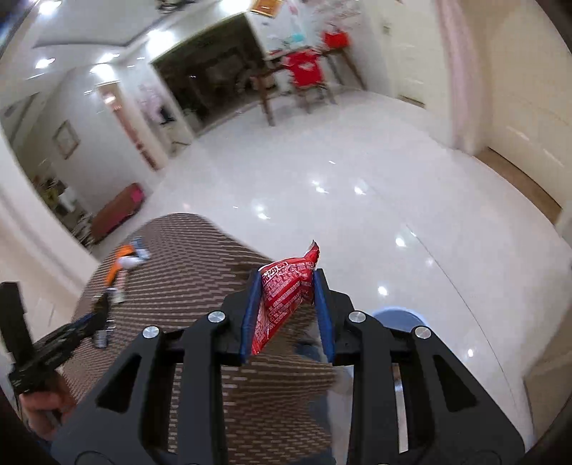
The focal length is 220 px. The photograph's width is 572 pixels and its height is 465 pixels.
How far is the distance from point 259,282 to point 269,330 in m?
0.03

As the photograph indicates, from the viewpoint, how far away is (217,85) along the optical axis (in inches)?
164.41

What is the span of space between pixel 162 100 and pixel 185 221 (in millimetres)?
4468

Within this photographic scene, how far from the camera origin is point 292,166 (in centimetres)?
179.3

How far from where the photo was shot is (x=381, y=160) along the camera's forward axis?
4.696ft

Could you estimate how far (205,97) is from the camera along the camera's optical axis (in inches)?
167.10

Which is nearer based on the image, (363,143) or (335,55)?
(363,143)

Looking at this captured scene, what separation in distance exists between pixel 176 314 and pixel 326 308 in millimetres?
213

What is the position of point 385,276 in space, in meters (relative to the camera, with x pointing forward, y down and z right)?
(0.878, 0.240, 0.425)

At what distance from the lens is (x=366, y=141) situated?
1.67 metres

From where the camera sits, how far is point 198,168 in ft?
8.87

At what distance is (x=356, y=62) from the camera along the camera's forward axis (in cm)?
238.4

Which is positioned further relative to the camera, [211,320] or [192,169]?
[192,169]

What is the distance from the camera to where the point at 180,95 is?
3.98 m

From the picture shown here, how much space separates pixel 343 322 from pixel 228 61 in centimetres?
543.7

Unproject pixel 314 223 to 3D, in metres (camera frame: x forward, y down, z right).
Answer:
(1.266, 0.010, 0.150)

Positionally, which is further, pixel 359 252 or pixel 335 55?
pixel 335 55

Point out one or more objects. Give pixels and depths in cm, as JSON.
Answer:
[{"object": "red snack packet", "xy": [282, 293], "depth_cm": 11.2}, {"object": "blue bin", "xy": [397, 318], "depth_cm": 55.0}]
